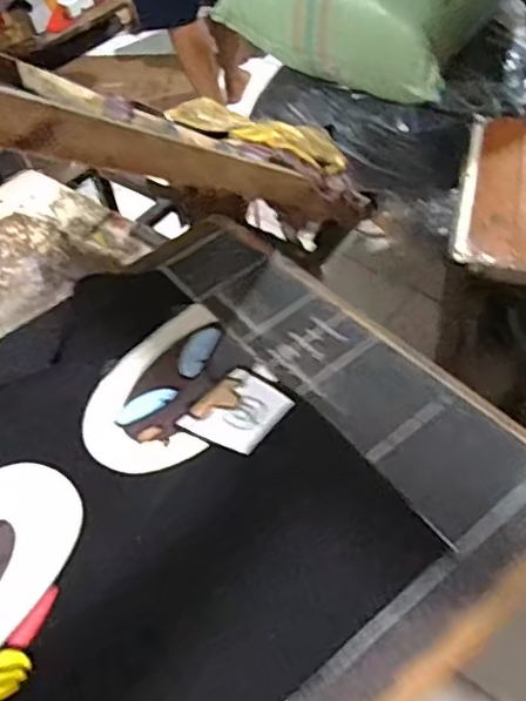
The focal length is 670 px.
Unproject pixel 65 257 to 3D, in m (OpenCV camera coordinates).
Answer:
(-0.306, -0.147, 1.044)

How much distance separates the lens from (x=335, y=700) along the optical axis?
42.8 cm

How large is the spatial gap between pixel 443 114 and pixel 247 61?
59.65 inches

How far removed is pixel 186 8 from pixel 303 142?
5.090 feet

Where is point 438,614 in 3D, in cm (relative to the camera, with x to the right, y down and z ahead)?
(11.3, 16.6, 44.4)

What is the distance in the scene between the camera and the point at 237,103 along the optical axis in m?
2.796

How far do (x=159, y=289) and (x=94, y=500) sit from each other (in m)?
0.275

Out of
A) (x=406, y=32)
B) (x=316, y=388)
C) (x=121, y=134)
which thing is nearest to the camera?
(x=121, y=134)

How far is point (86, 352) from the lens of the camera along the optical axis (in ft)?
2.428

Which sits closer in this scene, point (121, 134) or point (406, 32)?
point (121, 134)

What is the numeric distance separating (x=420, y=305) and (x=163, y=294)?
118.2 cm

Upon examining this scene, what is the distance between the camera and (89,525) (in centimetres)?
57.8

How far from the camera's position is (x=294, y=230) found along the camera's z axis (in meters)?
1.076

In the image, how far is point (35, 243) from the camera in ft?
3.502

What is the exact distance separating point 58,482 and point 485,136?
3.952ft

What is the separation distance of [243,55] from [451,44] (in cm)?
148.3

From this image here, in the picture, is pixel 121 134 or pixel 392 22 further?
pixel 392 22

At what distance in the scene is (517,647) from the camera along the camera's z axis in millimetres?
1295

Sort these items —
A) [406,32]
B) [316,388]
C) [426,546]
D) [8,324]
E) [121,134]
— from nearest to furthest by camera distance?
[426,546] → [121,134] → [316,388] → [8,324] → [406,32]

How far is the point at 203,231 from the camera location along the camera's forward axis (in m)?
0.859

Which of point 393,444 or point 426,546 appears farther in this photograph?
point 393,444

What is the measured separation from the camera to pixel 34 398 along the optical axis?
2.328 feet

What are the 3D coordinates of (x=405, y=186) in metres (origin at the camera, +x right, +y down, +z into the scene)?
(0.376, -0.433, 1.695)
